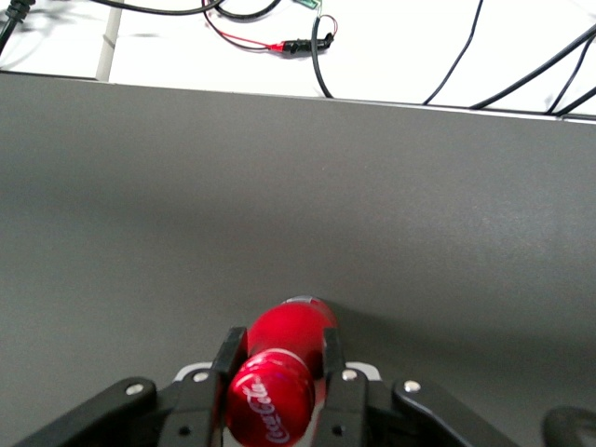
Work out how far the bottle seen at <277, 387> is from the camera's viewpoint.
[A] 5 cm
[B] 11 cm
B
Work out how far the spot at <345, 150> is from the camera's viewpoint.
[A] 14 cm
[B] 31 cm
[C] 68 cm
B
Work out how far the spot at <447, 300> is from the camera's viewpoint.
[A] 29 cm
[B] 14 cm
A
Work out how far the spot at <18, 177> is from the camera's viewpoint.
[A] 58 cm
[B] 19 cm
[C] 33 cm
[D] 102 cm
C
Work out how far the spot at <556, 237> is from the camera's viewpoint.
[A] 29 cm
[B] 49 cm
A
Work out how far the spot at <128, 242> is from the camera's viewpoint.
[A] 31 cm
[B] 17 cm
A
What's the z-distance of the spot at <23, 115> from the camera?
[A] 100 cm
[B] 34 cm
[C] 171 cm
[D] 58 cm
B
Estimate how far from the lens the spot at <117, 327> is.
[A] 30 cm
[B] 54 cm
A
